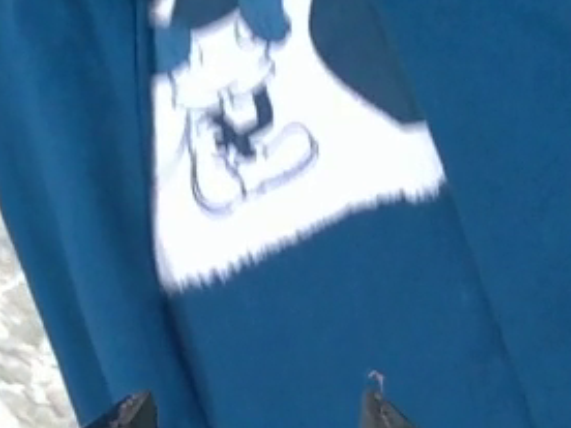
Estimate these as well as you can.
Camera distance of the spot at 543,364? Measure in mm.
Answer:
258 mm
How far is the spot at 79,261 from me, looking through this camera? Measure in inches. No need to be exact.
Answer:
12 in
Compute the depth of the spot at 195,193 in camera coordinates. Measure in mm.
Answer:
302 mm
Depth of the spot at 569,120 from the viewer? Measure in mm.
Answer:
258 mm
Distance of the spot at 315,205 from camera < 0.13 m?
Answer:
no
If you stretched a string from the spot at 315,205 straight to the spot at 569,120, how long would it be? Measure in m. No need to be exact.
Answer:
0.09 m
